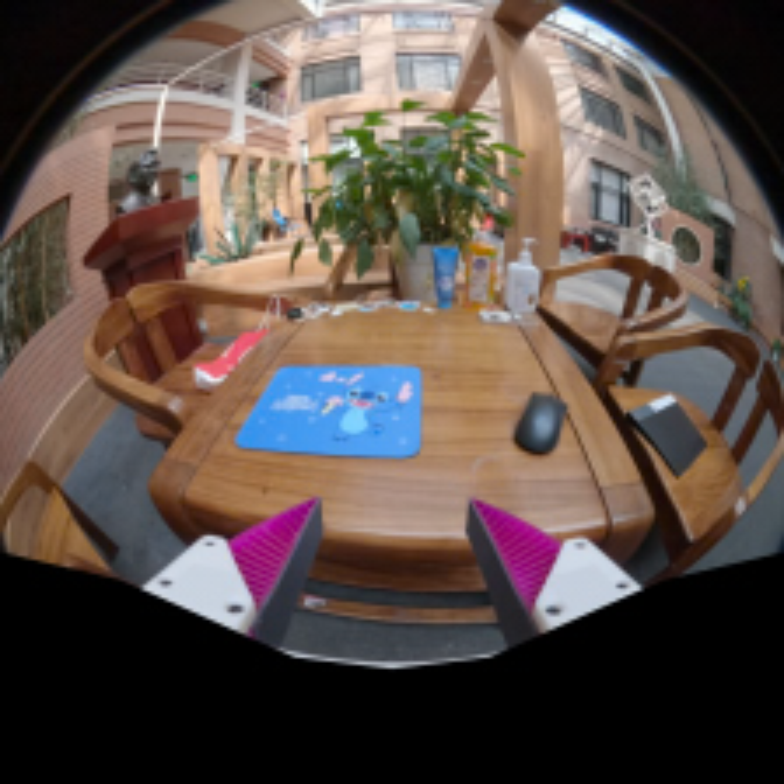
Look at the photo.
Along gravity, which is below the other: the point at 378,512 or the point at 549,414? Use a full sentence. The one that's lower is the point at 378,512.
